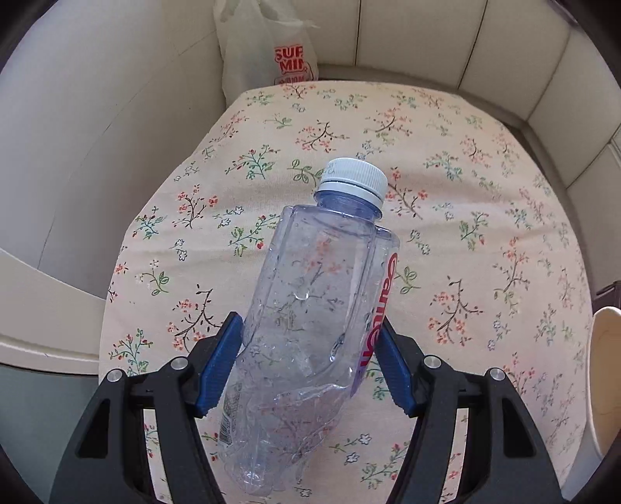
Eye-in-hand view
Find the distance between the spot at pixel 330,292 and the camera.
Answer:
~85 millimetres
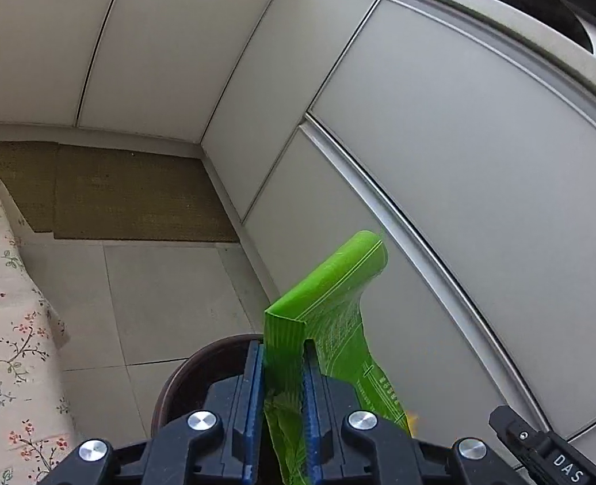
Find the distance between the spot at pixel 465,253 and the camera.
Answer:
~447 millimetres
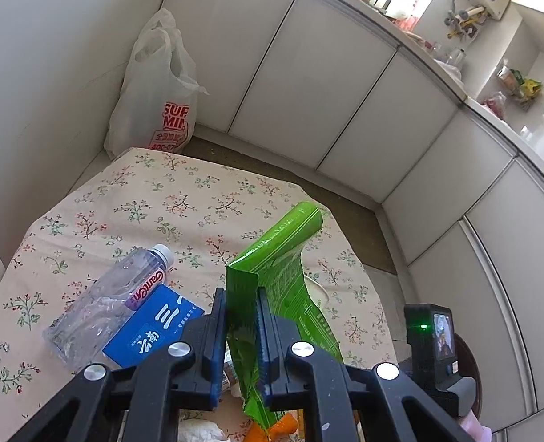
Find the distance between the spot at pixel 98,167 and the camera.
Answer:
~703 millimetres
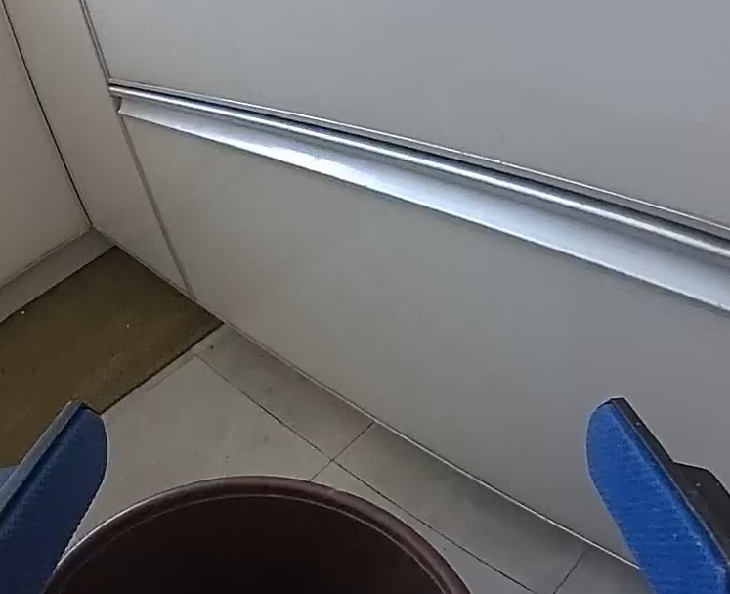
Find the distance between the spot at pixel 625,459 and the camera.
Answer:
~95 millimetres
